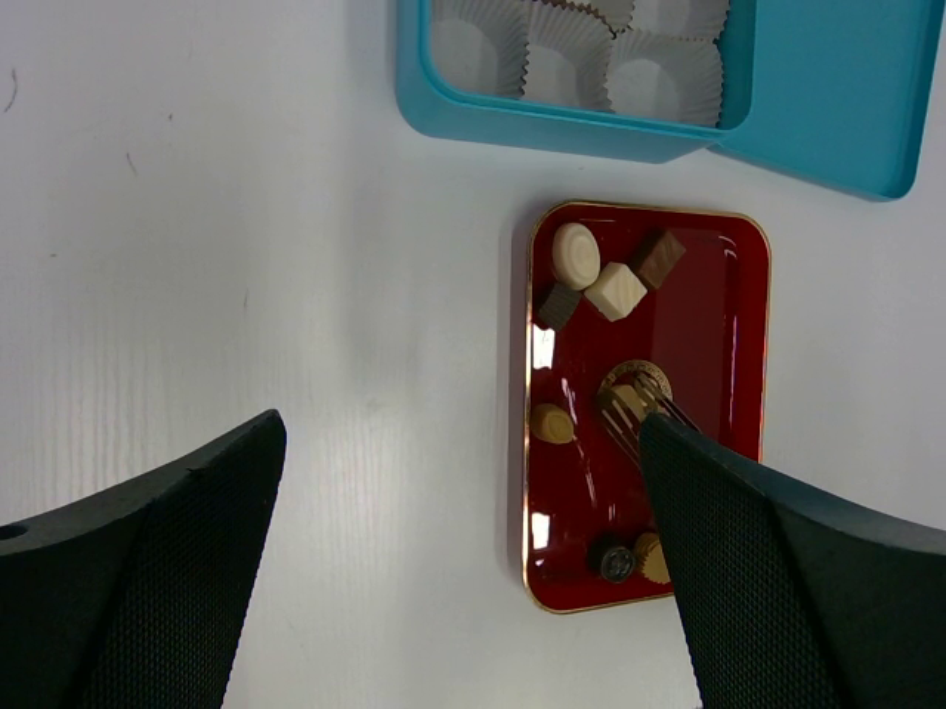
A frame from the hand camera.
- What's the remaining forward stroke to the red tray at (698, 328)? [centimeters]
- 17.1 cm
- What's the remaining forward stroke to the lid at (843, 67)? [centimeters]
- 32.4 cm
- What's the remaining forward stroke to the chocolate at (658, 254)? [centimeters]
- 18.4 cm
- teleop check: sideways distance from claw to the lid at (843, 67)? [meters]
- 0.261 m to the right
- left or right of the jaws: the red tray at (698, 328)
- Right
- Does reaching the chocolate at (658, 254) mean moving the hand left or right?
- Right
